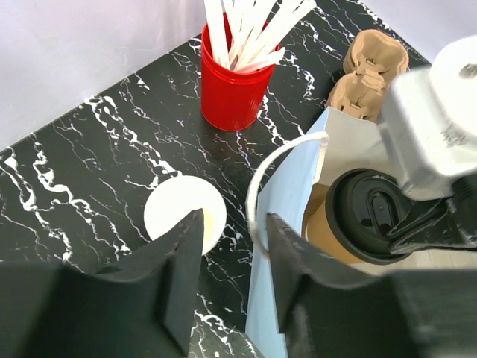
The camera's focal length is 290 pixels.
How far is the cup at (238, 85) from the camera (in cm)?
41.6
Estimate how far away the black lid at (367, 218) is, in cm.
26.1
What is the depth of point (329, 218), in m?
0.25
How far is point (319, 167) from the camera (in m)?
0.21
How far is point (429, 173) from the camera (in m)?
0.09
